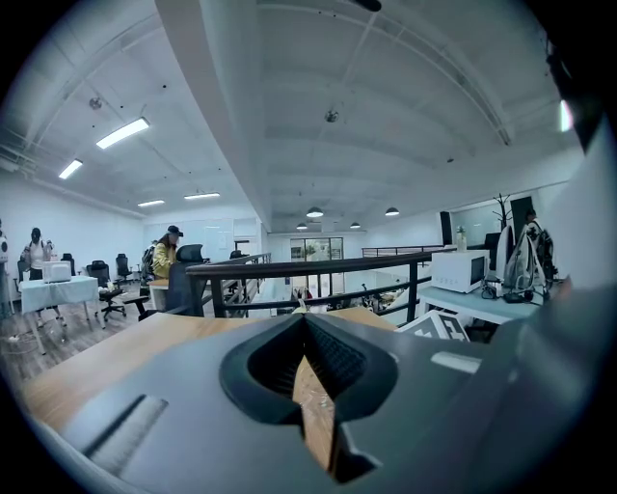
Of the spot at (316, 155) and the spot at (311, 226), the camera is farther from the spot at (311, 226).
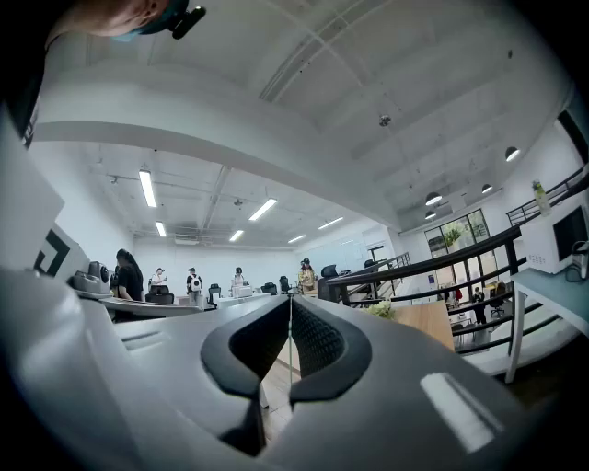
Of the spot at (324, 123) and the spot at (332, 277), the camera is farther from the spot at (324, 123).
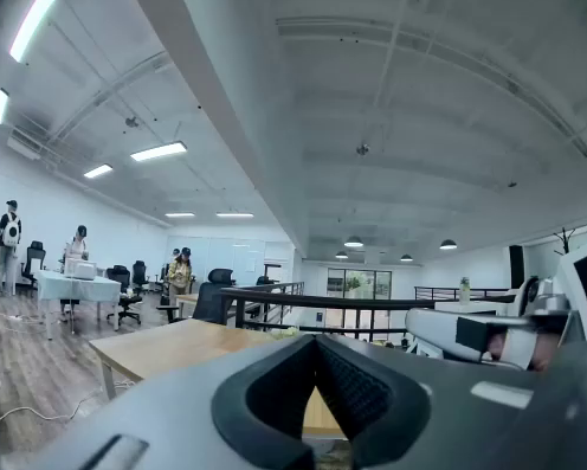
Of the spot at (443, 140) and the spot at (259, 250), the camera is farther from the spot at (259, 250).
